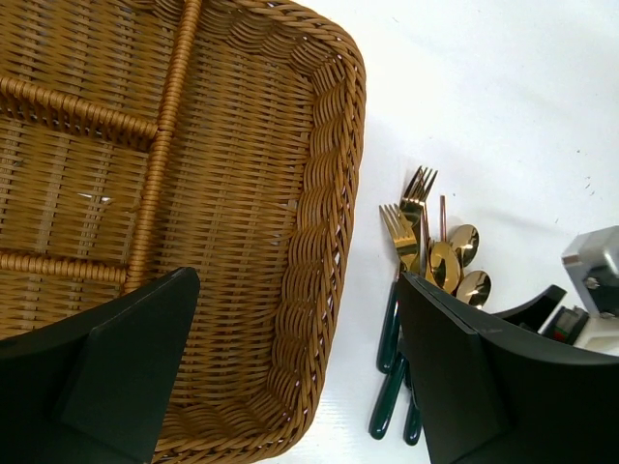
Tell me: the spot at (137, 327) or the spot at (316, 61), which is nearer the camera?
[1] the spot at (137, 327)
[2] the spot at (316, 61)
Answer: 1
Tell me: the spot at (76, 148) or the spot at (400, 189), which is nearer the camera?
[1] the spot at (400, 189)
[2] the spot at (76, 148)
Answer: 2
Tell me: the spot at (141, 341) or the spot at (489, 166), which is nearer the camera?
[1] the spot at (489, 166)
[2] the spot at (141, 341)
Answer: 2
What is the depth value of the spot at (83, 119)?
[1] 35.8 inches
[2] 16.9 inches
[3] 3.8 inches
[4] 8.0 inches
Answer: 4
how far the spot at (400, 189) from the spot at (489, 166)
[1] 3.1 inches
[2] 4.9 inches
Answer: 2
